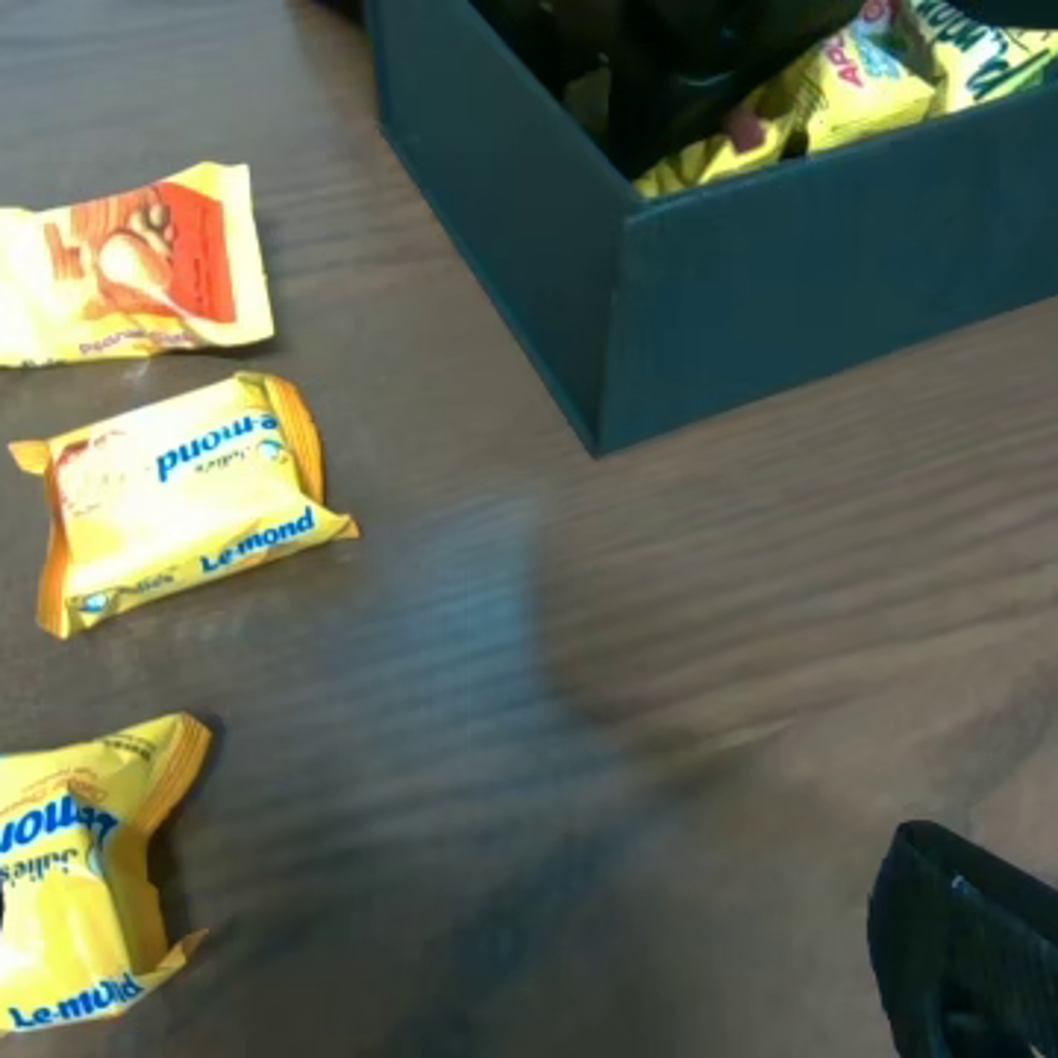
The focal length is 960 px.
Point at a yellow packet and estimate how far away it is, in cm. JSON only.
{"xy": [180, 483], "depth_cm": 23.9}
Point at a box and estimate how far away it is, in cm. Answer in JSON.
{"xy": [697, 298], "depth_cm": 22.5}
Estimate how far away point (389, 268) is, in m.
0.316
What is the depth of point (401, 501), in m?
0.258
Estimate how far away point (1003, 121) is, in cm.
21.4
